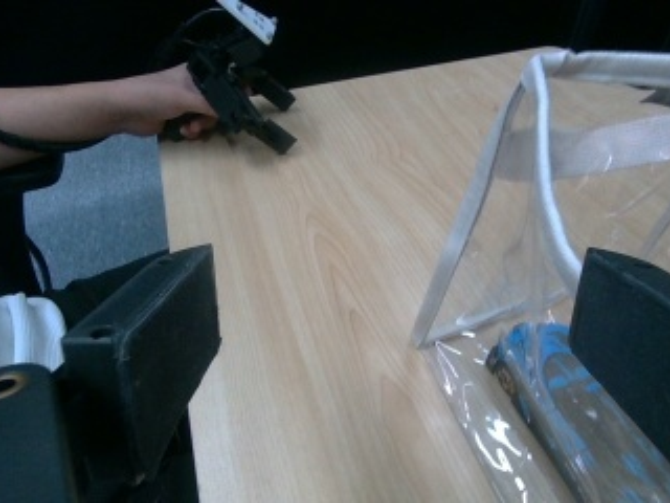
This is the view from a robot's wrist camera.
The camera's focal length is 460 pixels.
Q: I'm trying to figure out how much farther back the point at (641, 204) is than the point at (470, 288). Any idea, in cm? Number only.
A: 6
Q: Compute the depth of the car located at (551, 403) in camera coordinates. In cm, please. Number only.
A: 26
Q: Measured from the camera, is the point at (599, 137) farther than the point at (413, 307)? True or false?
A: False
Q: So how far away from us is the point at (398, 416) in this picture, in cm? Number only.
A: 29
